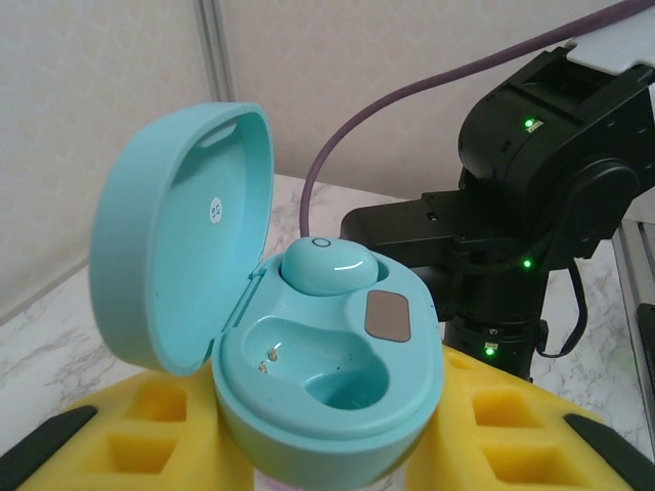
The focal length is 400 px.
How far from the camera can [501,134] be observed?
0.194m

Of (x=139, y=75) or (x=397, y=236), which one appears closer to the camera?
(x=397, y=236)

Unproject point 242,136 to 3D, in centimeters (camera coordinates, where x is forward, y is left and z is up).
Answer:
(10.7, 2.2, 2.9)

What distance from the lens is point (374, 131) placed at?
734 mm

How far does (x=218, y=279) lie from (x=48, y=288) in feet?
1.898

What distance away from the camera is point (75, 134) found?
21.88 inches

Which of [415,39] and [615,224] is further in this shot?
[415,39]

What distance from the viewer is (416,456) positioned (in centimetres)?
7.5

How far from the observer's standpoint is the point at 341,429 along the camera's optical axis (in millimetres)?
61

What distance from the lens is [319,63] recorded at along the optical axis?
0.705 m

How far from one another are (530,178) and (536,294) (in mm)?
83

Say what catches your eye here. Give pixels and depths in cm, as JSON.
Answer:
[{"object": "open teal charging case", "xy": [328, 389], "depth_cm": 7.7}]

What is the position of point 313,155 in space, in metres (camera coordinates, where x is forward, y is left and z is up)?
(0.817, 0.024, 0.181)

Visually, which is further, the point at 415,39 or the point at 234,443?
the point at 415,39

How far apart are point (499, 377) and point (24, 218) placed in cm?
62.2

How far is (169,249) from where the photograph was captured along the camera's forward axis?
81mm

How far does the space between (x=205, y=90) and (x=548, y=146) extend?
74.5 cm

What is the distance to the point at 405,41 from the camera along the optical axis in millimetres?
628
